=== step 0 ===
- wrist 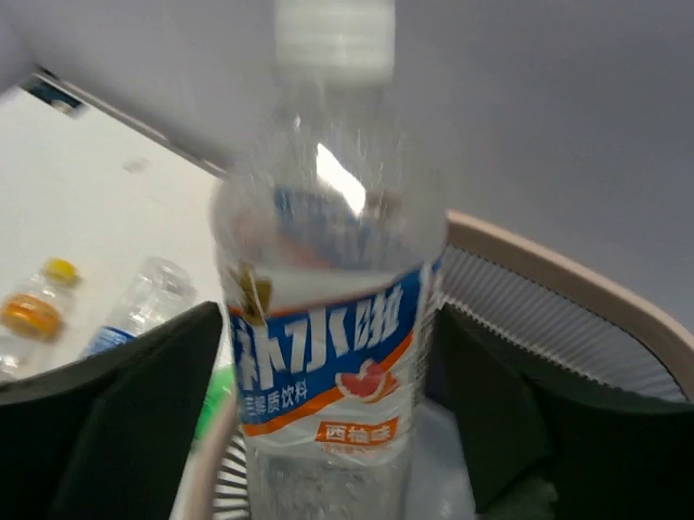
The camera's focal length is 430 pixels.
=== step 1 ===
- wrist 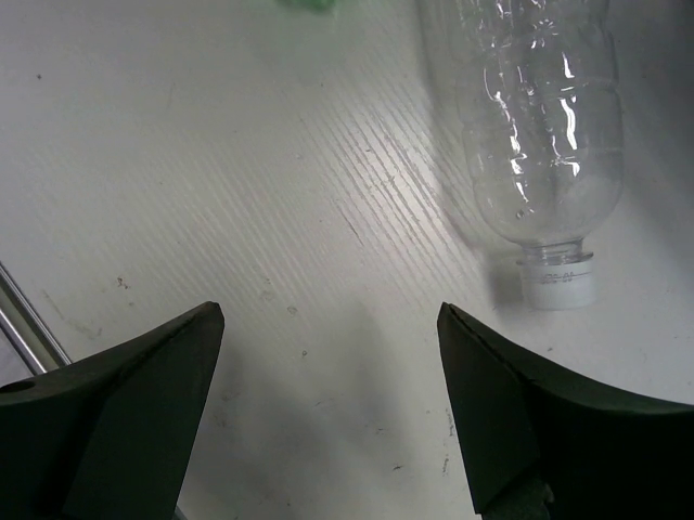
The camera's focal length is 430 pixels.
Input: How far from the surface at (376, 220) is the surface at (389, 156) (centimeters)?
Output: 3.4
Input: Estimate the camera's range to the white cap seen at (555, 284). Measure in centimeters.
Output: 18.4
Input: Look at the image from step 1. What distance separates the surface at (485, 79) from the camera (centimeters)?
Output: 19.6
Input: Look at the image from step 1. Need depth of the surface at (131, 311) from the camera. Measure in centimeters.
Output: 21.3
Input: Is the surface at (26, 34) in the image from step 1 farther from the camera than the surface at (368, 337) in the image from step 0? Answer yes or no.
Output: Yes.
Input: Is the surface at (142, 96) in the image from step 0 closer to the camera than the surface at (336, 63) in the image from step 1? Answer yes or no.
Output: No.
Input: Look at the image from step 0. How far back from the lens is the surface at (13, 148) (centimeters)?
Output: 63.2
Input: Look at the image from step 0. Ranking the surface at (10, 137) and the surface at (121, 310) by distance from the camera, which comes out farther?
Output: surface at (10, 137)
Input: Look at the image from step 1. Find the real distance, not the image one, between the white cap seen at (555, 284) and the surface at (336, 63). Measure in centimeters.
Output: 15.0
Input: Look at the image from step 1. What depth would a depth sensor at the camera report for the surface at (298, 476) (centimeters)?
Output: 22.0
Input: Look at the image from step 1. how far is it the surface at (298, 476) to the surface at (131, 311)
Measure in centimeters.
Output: 12.0
